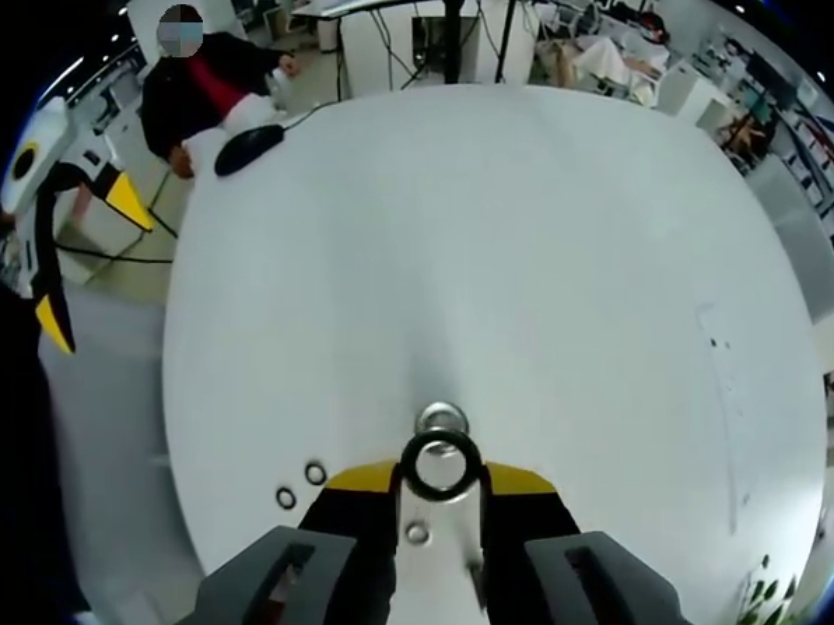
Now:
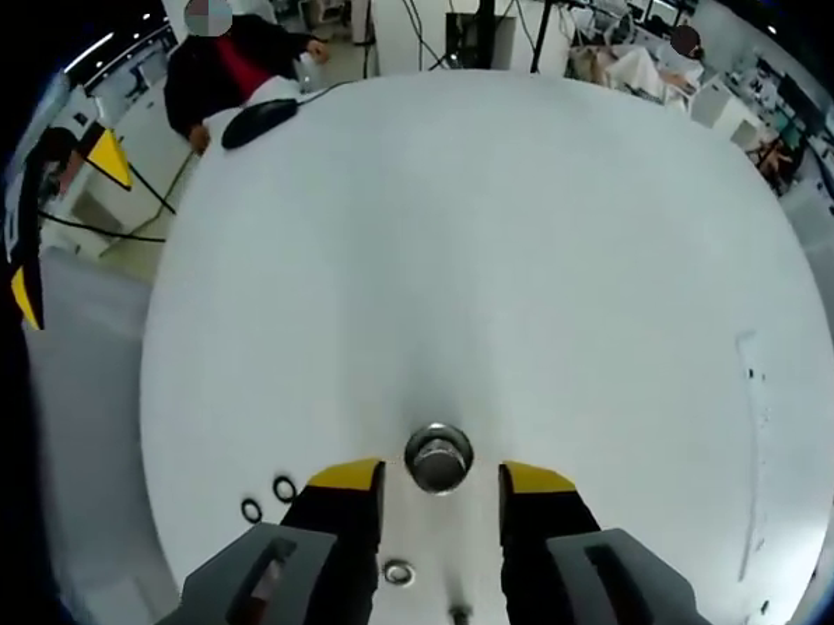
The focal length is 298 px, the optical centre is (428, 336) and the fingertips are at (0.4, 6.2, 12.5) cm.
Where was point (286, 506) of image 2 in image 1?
[314, 494]
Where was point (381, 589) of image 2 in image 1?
[403, 555]
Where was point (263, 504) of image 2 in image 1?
[297, 490]
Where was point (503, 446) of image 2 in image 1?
[493, 432]
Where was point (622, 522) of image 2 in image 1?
[603, 512]
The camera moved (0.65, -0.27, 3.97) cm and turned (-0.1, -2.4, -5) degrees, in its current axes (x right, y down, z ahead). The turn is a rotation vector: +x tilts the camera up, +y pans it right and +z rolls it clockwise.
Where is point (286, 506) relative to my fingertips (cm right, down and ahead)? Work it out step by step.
Same point in image 1: (314, 494)
Lens distortion: too large to triangulate
Estimated depth ≈ 14.8 cm
Right of the camera ≈ -8.8 cm
Down from the camera ≈ 10.6 cm
From the fingertips = (right, down, depth) − fingertips = (-8.8, 10.6, 14.8) − (0.4, 6.2, 12.5) = (-9.2, 4.4, 2.3) cm
Would closing now pinch that exact spot? no
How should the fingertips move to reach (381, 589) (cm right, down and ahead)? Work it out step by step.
Same point in image 1: (403, 555)
Lens distortion: too large to triangulate
Estimated depth ≈ 13.1 cm
Right of the camera ≈ -2.9 cm
Down from the camera ≈ 15.5 cm
From the fingertips = (right, down, depth) − fingertips = (-2.9, 15.5, 13.1) − (0.4, 6.2, 12.5) = (-3.3, 9.3, 0.6) cm
Would closing now pinch that exact spot? no
